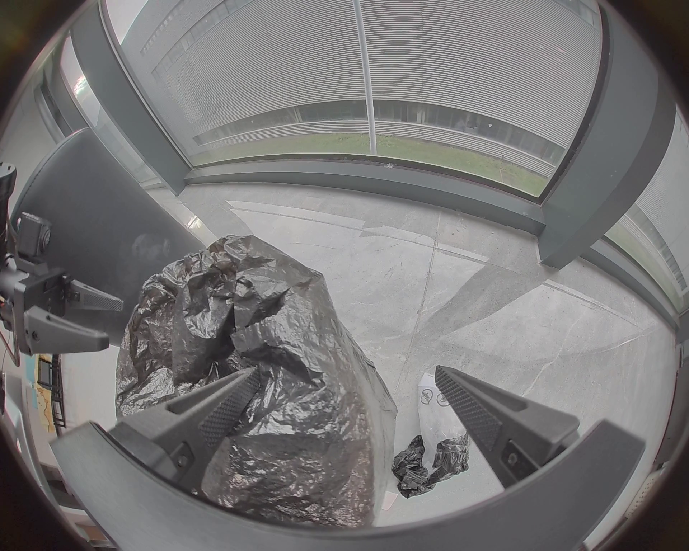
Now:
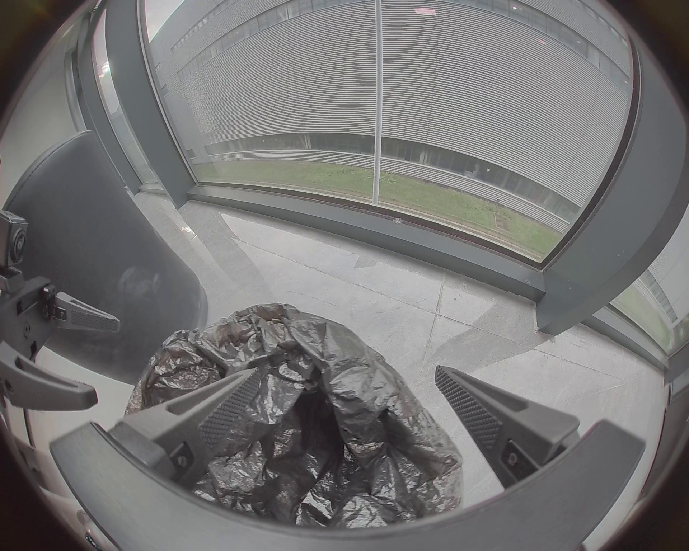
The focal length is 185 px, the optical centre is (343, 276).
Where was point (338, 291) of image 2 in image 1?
[337, 236]
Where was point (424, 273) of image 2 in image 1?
[420, 212]
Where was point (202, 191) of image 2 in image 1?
[199, 173]
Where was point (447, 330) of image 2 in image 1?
[447, 262]
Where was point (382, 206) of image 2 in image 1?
[373, 155]
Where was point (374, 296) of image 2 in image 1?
[372, 237]
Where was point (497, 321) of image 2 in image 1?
[497, 254]
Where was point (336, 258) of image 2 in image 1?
[333, 208]
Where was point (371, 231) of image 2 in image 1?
[364, 178]
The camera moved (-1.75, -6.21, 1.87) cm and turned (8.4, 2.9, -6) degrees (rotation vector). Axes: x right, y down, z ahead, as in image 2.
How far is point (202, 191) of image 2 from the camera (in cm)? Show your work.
Match in image 1: (199, 173)
Lens distortion: too large to triangulate
Estimated depth ≈ 67.4 cm
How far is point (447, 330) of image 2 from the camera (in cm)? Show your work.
Match in image 1: (447, 262)
Lens distortion: too large to triangulate
Estimated depth ≈ 32.4 cm
